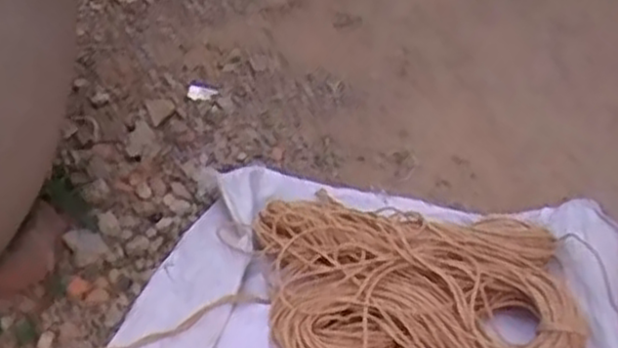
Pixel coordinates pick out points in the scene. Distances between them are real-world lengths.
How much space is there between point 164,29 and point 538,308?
1290mm

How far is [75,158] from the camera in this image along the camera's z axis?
1525 mm

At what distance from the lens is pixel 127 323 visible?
1147 mm

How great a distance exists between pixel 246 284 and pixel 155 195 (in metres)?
0.314

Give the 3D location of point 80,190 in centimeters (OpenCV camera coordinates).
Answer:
(-41.0, 2.9, 140.2)

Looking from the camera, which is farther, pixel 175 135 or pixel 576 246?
pixel 175 135

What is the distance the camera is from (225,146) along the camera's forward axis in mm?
1591

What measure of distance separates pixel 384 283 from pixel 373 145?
51.1 centimetres

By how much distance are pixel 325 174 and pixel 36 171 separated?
1.928ft

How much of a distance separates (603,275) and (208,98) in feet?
2.990

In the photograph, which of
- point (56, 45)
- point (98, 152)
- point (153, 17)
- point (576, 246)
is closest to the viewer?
point (56, 45)

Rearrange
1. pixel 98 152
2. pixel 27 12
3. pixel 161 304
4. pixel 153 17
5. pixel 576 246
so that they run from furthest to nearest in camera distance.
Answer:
1. pixel 153 17
2. pixel 98 152
3. pixel 576 246
4. pixel 161 304
5. pixel 27 12

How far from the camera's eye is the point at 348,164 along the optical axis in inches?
62.33

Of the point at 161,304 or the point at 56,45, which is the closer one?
the point at 56,45

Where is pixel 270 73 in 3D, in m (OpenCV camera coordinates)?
(-0.091, -0.238, 1.853)

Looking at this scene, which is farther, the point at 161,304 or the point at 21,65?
the point at 161,304

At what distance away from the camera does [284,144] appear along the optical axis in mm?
1623

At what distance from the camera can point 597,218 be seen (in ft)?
4.335

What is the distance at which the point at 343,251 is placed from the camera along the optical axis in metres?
1.251

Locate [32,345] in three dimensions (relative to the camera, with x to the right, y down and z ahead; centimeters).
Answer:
(-41.0, 25.5, 115.8)

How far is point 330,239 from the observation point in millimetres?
1269

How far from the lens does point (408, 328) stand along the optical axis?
3.727 ft

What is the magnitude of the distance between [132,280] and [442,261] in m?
0.513
